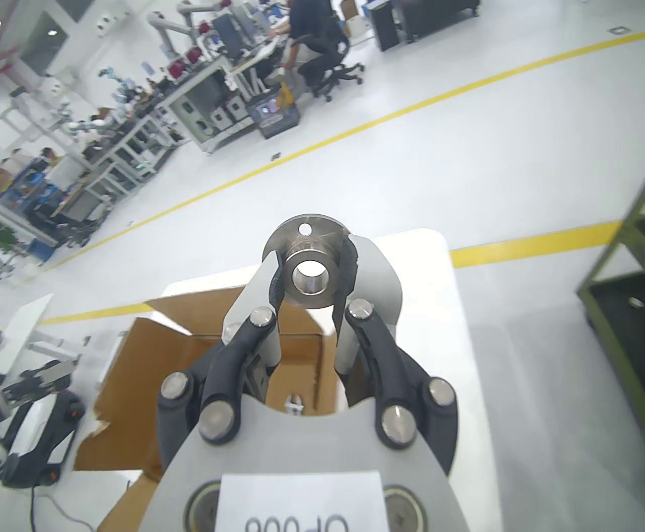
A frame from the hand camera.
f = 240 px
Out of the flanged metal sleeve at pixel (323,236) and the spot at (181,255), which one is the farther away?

spot at (181,255)

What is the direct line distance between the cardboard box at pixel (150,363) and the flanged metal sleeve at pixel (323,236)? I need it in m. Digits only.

0.45

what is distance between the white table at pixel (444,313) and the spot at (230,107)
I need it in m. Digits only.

3.57

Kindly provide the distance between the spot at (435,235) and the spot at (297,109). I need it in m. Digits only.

2.72

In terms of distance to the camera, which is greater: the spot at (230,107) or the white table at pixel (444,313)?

spot at (230,107)

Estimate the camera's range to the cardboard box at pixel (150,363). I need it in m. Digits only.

0.41

